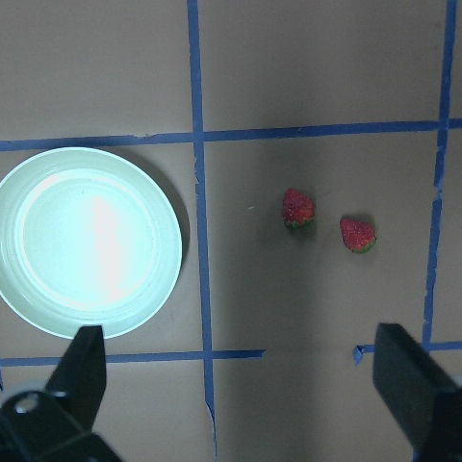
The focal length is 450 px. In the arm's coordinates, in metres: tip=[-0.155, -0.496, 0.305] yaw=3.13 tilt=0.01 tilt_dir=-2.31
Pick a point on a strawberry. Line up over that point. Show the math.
Strawberry: pixel (297, 207)
Spot straight below the gripper: (222, 207)
Error right in the image: about 0.072 m
Error up in the image: about 0.003 m
Image right, in the arm's axes = (cos(yaw), sin(yaw)) = (cos(3.13), sin(3.13)) = (-1.000, 0.012)
Image up, in the arm's axes = (-sin(yaw), cos(yaw)) = (-0.012, -1.000)
Move = error right * image right + error up * image up = 0.072 * (-1.000, 0.012) + 0.003 * (-0.012, -1.000) = (-0.072, -0.002) m
Target = tip + move = (-0.155, -0.496) + (-0.072, -0.002) = (-0.227, -0.498) m
Distance to move = sqrt((-0.072)^2 + (-0.002)^2) = 0.072 m
Lined up before moving (within 0.02 m)? 0.072 >= 0.02, so no
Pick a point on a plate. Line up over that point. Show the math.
Plate: pixel (81, 236)
Spot straight below the gripper: (222, 207)
Error right in the image: about -0.144 m
Error up in the image: about -0.026 m
Image right, in the arm's axes = (cos(yaw), sin(yaw)) = (cos(3.13), sin(3.13)) = (-1.000, 0.012)
Image up, in the arm's axes = (-sin(yaw), cos(yaw)) = (-0.012, -1.000)
Move = error right * image right + error up * image up = -0.144 * (-1.000, 0.012) + (-0.026) * (-0.012, -1.000) = (0.144, 0.024) m
Target = tip + move = (-0.155, -0.496) + (0.144, 0.024) = (-0.011, -0.472) m
Distance to move = sqrt(0.144^2 + 0.024^2) = 0.146 m
Lined up before moving (within 0.02 m)? 0.146 >= 0.02, so no
